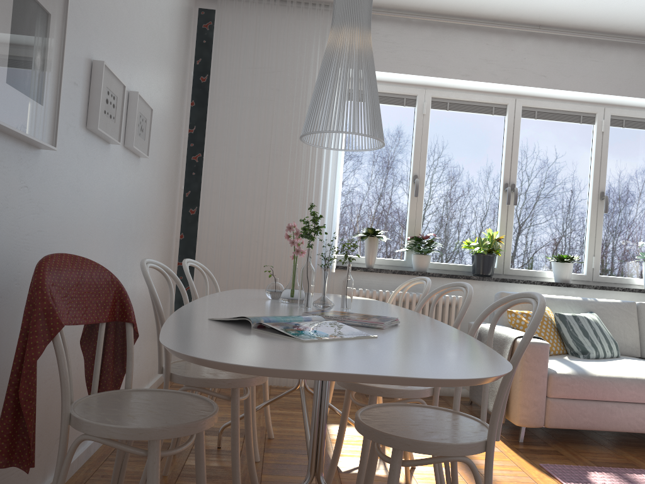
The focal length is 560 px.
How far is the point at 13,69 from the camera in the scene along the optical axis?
4.96 feet

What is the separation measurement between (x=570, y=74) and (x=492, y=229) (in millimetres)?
1351

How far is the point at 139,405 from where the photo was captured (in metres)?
1.59

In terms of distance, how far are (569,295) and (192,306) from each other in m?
3.44

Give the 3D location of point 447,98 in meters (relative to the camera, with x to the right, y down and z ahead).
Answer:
(1.02, -1.25, 4.56)

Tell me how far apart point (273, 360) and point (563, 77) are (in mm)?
4206

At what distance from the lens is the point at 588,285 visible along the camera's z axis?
4.36 m

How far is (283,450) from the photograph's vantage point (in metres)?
2.80

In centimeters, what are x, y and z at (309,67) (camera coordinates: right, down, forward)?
(-10, -138, 419)

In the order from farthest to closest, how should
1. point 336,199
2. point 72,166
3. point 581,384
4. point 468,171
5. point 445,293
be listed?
point 468,171, point 336,199, point 581,384, point 445,293, point 72,166

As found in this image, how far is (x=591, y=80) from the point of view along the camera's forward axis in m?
4.41

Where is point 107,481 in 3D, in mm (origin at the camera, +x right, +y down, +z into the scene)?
(-875, 935, 2271)

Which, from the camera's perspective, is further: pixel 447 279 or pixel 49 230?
pixel 447 279

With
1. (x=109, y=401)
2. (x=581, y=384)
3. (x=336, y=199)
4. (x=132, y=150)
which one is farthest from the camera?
(x=336, y=199)

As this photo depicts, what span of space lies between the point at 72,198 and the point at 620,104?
172 inches

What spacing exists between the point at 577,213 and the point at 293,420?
296cm

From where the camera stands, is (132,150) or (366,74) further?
(132,150)

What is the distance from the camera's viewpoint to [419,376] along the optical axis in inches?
39.1

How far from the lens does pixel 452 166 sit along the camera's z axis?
459 centimetres

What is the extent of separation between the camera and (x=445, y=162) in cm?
458

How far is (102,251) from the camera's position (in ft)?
8.24

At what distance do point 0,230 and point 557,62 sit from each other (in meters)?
4.18

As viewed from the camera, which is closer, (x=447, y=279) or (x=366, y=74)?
(x=366, y=74)
